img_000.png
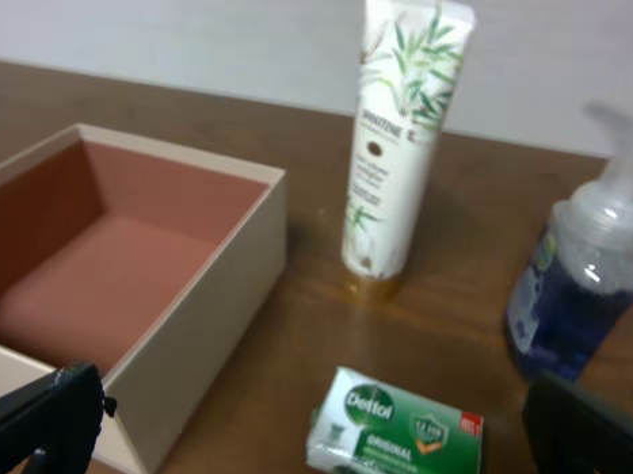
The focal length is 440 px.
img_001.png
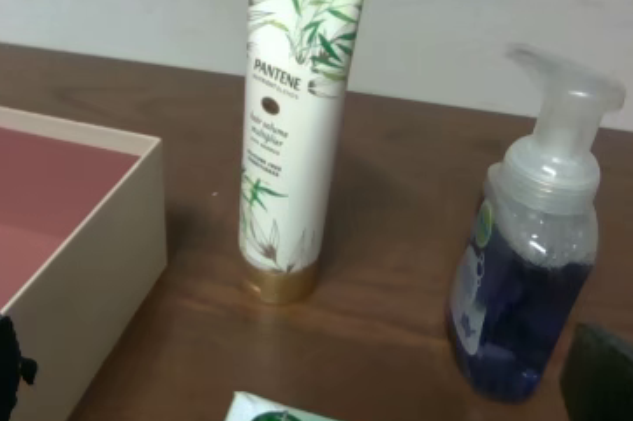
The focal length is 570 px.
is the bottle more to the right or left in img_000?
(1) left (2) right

(2)

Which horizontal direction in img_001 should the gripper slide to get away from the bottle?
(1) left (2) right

(1)

